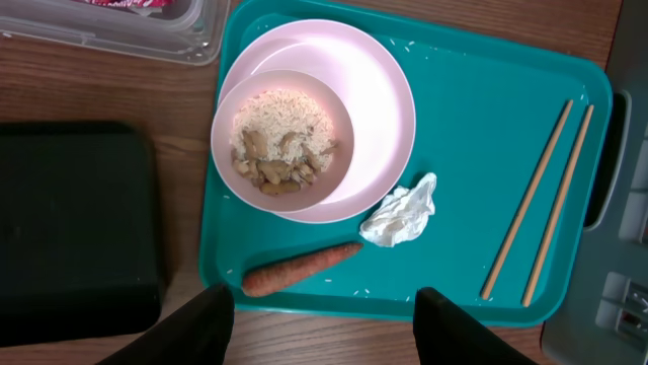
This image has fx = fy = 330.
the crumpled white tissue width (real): 5.0 centimetres
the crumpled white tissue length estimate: 9.1 centimetres
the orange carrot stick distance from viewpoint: 32.7 centimetres
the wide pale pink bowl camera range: 32.1 centimetres
